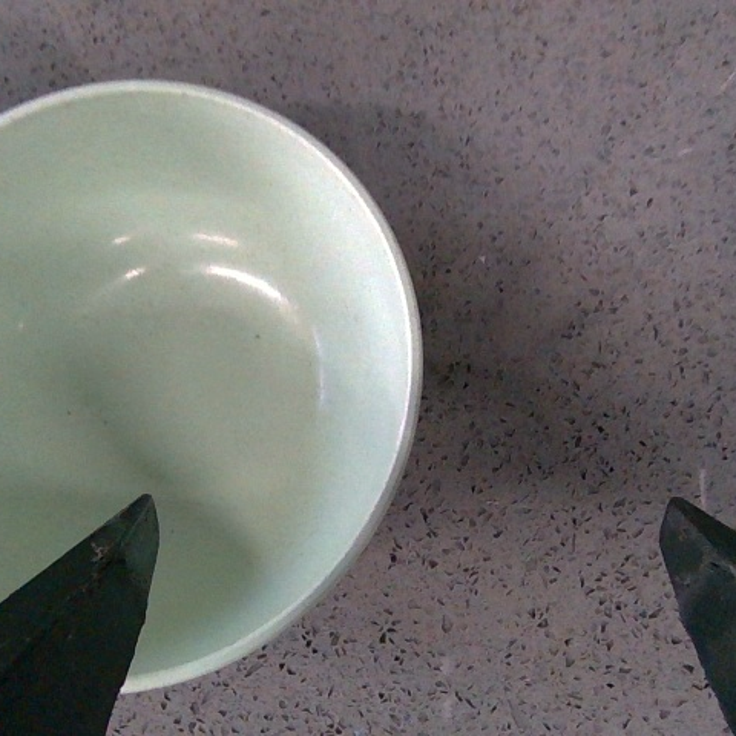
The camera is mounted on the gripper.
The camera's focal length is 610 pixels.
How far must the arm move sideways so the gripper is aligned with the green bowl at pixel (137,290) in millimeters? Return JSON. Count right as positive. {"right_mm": -72}
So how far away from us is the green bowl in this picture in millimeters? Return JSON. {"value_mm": 185}
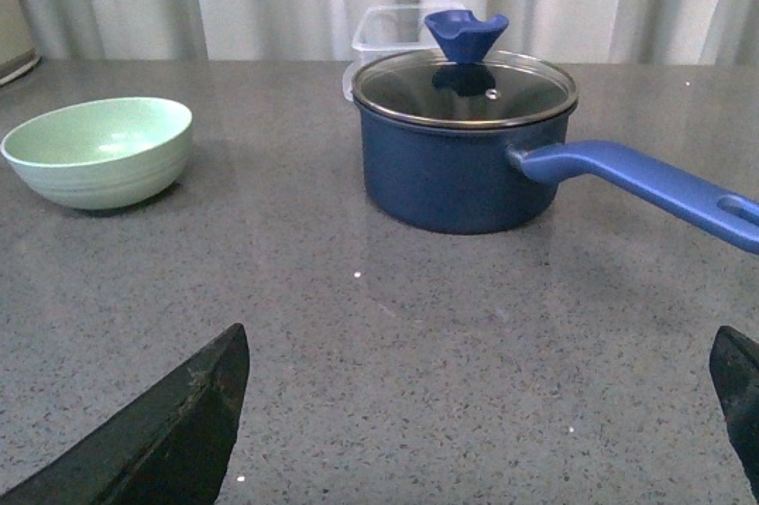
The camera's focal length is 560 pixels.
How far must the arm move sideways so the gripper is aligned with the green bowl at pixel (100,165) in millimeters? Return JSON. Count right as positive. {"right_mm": -234}
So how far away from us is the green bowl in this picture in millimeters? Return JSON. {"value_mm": 390}
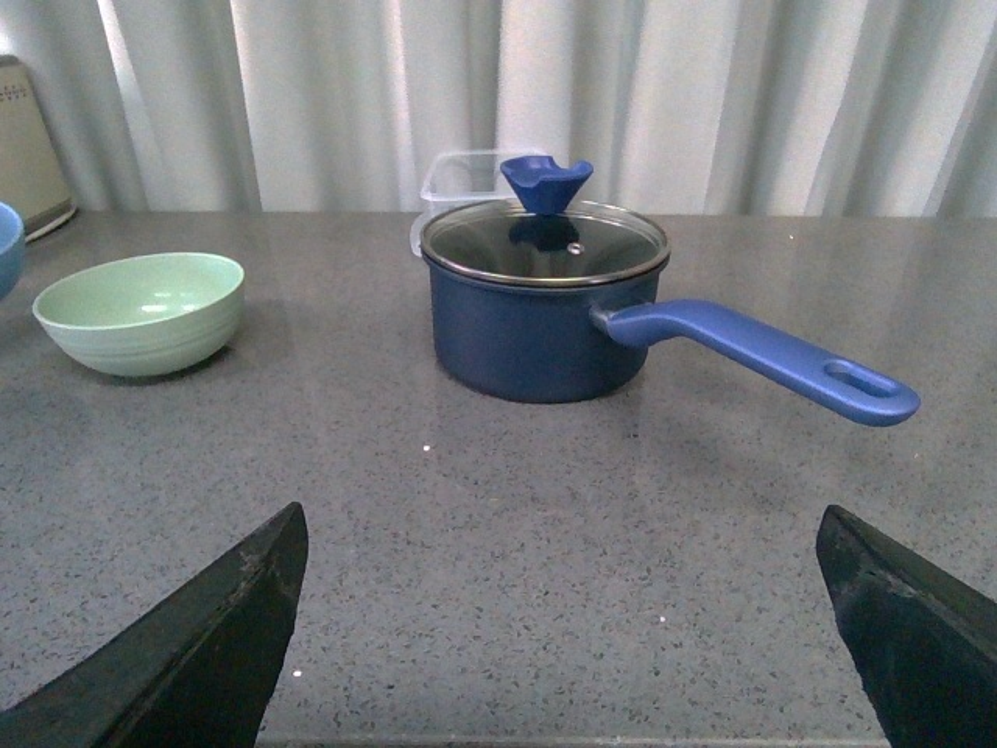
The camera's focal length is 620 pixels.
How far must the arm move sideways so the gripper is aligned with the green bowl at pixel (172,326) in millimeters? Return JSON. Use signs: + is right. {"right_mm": -221}
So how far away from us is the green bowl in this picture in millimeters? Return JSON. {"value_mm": 400}
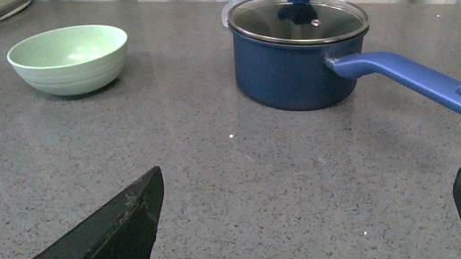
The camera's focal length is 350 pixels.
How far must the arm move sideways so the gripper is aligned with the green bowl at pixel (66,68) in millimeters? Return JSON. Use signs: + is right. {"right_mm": -238}
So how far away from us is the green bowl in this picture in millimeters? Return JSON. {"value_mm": 389}
